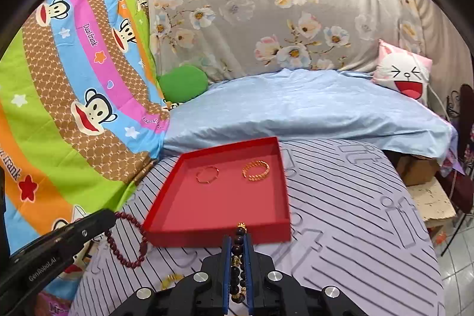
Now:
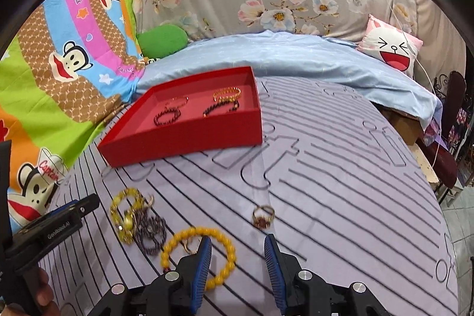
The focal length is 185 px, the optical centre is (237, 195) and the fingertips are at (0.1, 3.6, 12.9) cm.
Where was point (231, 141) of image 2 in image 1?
[265, 240]
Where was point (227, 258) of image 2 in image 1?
out of view
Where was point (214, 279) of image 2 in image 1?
out of view
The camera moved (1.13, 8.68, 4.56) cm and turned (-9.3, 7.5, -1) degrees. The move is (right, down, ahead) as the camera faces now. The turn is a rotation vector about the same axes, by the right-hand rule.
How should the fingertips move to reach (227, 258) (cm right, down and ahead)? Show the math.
Match in image 1: out of view, so can't triangulate
Estimated depth ≈ 14.6 cm
Right of the camera ≈ -0.9 cm
Down from the camera ≈ 5.2 cm
Offset = (right, down, depth) − fingertips = (-0.9, 5.2, 14.6) − (0.1, 3.6, 12.9) = (-1.0, 1.6, 1.7) cm
Between the fingers? no
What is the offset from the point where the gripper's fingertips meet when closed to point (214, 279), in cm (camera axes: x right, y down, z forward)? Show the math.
Match in image 1: out of view, so can't triangulate
Estimated depth ≈ 13.6 cm
Right of the camera ≈ -1.8 cm
Down from the camera ≈ 6.7 cm
Offset = (right, down, depth) − fingertips = (-1.8, 6.7, 13.6) − (0.1, 3.6, 12.9) = (-1.9, 3.1, 0.7) cm
Between the fingers? no
